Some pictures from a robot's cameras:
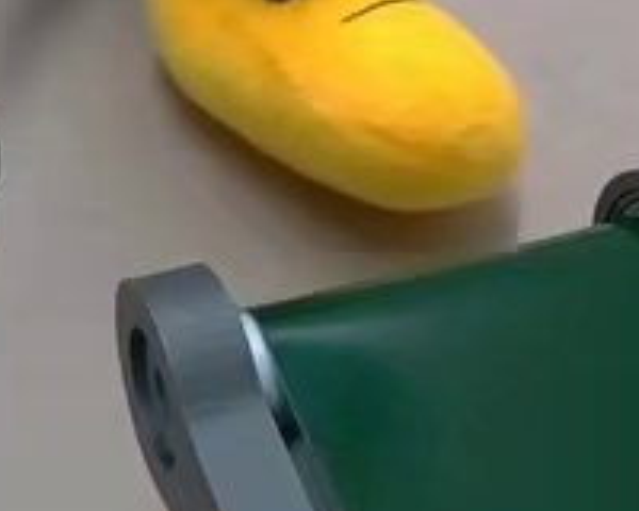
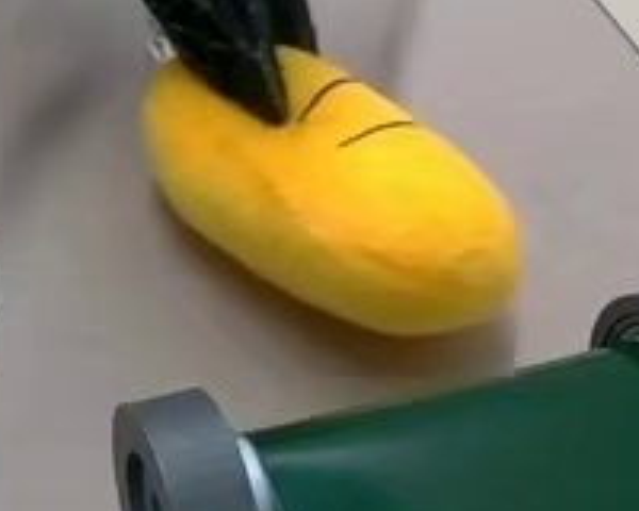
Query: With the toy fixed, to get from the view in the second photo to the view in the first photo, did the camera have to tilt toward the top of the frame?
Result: no
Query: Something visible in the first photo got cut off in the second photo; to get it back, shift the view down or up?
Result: down
